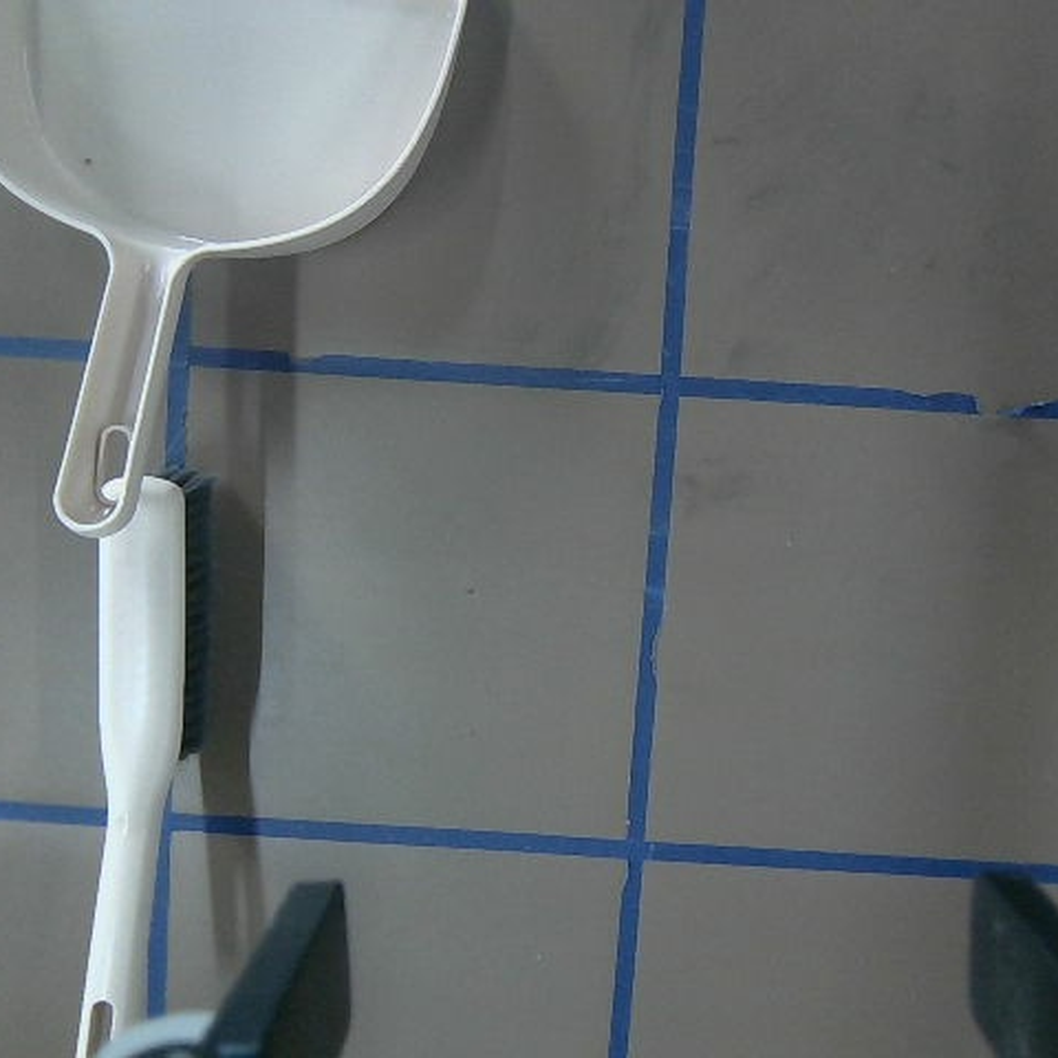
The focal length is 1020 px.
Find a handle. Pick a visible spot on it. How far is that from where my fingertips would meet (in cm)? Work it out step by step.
Where the fingertips would meet: pixel (655, 905), depth ~ 16.0 cm
Handle: pixel (120, 406), depth ~ 43.1 cm
Forward = object depth - fingertip depth = 43.1 - 16.0 = 27.1 cm
Right of the fingertips ~ -20.8 cm
Down from the fingertips ~ -10.9 cm
Distance = sqrt(forward**2 + right**2 + down**2) = sqrt(27.1**2 + (-20.8)**2 + (-10.9)**2) = 35.9 cm
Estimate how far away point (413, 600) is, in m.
0.52
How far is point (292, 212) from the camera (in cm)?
49.9
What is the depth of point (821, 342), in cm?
50.4
